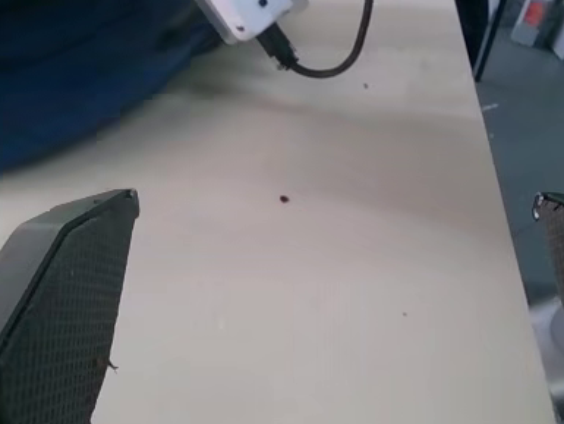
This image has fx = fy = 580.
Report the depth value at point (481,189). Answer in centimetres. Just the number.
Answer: 36.0
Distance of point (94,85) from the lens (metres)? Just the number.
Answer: 0.390
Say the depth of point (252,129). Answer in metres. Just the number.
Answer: 0.380
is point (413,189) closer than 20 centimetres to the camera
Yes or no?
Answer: no
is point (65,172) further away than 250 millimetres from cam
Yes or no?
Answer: yes
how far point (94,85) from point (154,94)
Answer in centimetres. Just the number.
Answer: 4.1
